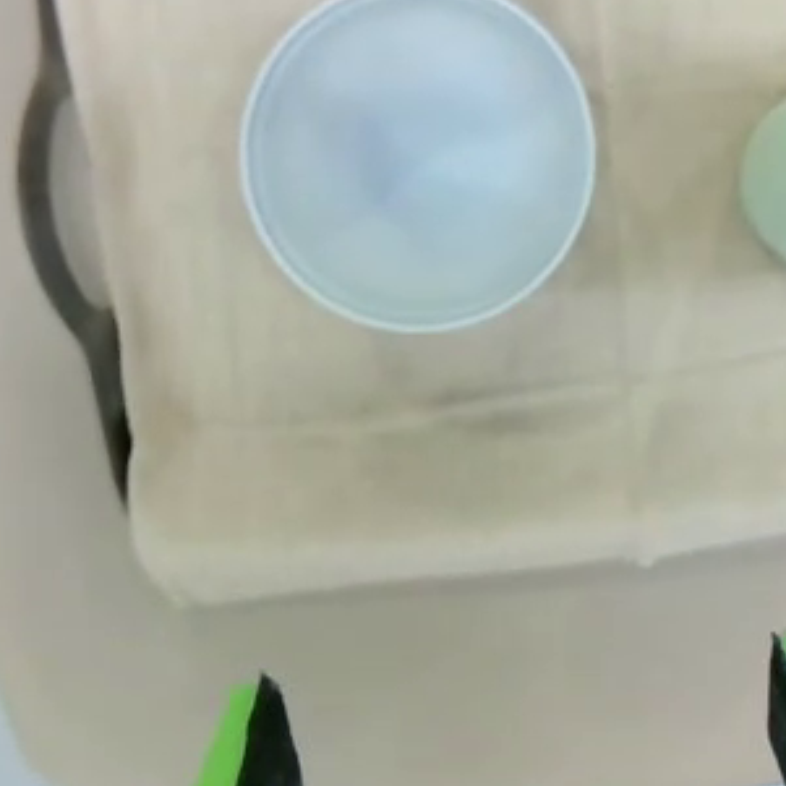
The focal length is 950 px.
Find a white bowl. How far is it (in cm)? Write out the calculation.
Position in the image: (419, 142)
Edges: (241, 154), (594, 154)
Apparent span = 594 - 241 = 353 px
Actual span ~ 12.4 cm
Depth = focal length * actual span / apparent span = 950 * 12.4 / 353 = 33.4 cm
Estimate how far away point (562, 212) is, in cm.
31.9
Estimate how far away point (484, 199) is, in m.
0.332
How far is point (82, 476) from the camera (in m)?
0.373
